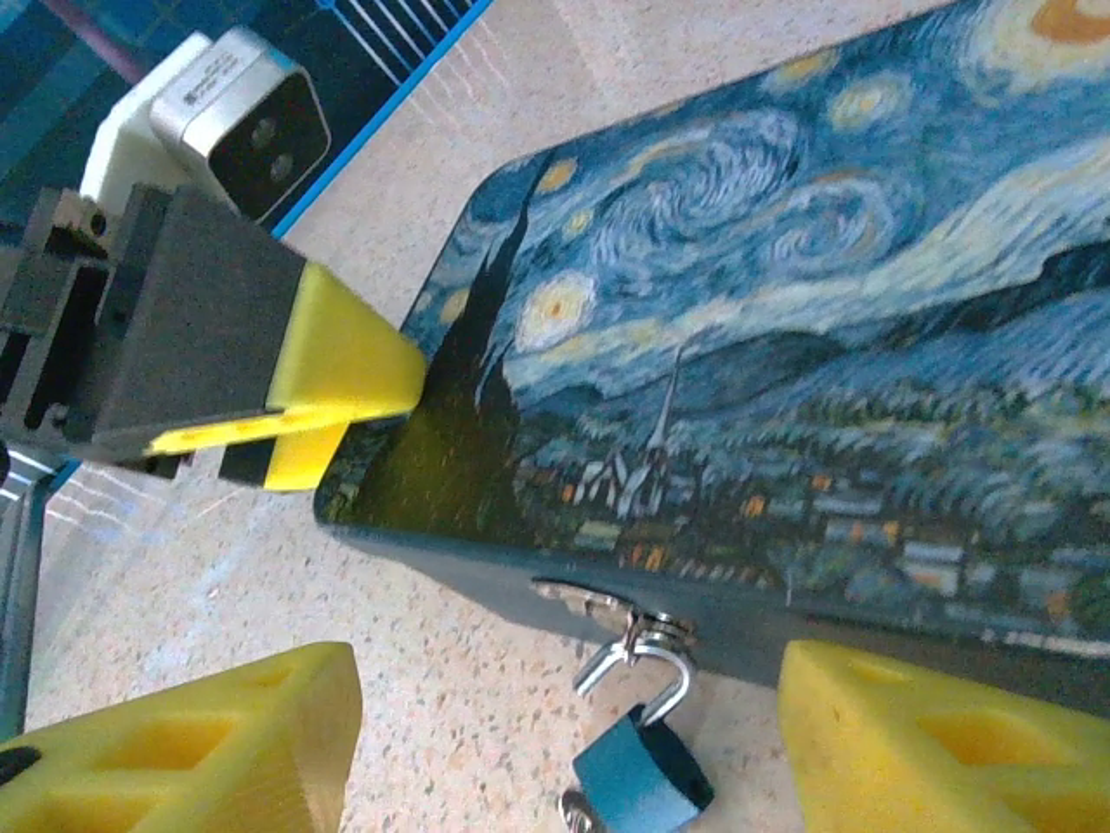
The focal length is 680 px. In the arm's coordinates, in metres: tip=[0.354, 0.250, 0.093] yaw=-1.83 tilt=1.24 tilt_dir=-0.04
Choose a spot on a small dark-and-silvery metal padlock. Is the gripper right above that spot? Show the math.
Small dark-and-silvery metal padlock: pixel (642, 780)
Spot straight below the gripper: (773, 794)
Offset right in the image ≈ -0.023 m
Offset up in the image ≈ 0.002 m
Image right, in the arm's axes = (cos(yaw), sin(yaw)) = (cos(-1.83), sin(-1.83)) = (-0.256, -0.967)
Image up, in the arm's axes = (-sin(yaw), cos(yaw)) = (0.967, -0.256)
Move = offset right × image right + offset up × image up = -0.023 × (-0.256, -0.967) + 0.002 × (0.967, -0.256) = (0.008, 0.022) m
Target = tip + move = (0.354, 0.250) + (0.008, 0.022) = (0.362, 0.272) m
Distance to move = √(0.008² + 0.022²) = 0.023 m
Lined up (within 0.02 m)? 0.023 ≥ 0.02, so no
